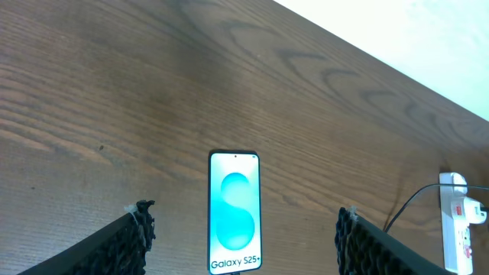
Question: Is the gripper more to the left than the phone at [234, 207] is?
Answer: Nope.

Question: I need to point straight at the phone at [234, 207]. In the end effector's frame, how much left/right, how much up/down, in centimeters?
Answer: Left: 1.6 cm, down: 16.0 cm.

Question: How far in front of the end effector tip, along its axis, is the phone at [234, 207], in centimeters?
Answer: 18.9 cm.

